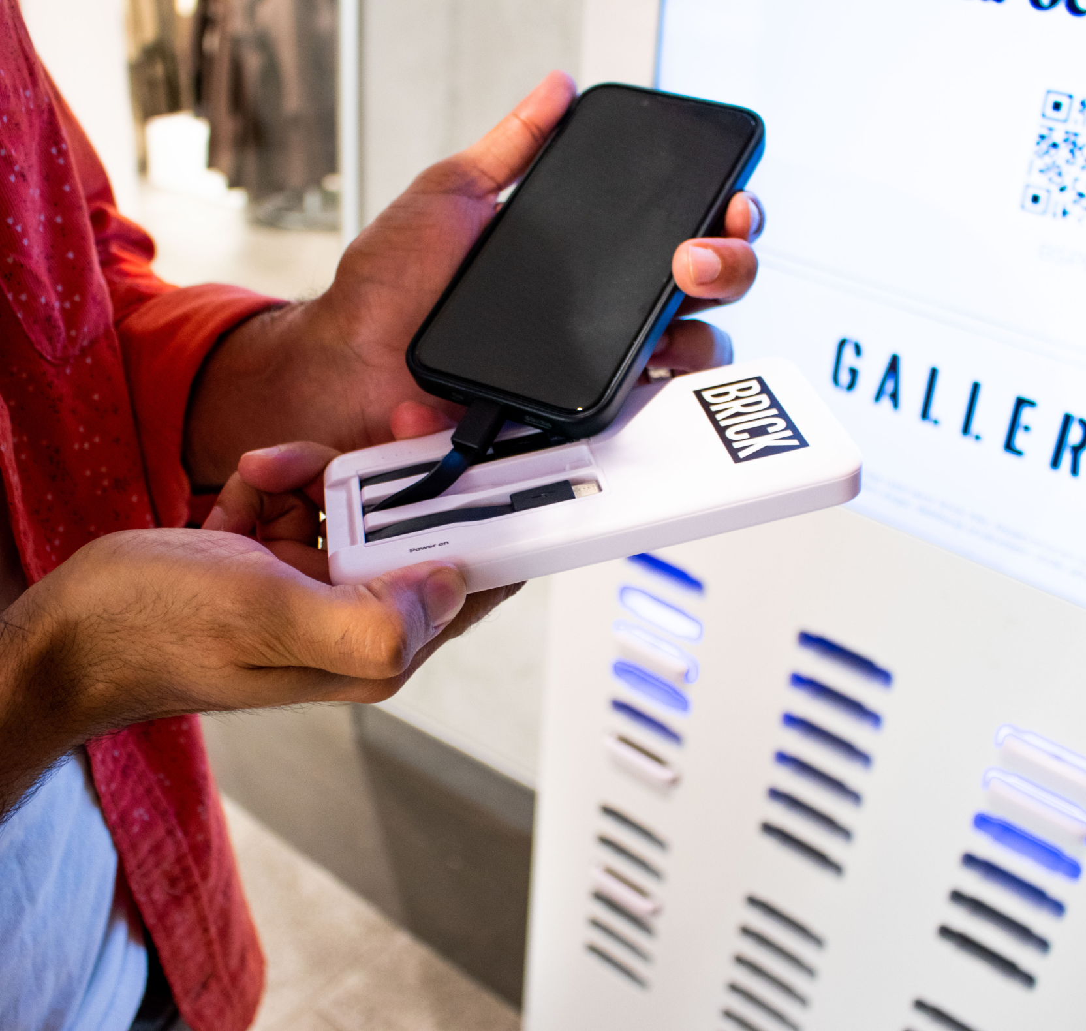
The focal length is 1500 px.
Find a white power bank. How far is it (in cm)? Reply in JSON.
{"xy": [603, 479], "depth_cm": 46.0}
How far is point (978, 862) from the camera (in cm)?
50.6
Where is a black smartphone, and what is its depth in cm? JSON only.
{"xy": [587, 260], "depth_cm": 49.5}
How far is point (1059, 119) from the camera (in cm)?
42.6
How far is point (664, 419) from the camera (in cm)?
47.9
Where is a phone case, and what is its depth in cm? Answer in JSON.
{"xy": [639, 343], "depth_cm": 47.5}
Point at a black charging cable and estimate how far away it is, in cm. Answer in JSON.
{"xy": [456, 458], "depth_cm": 47.1}
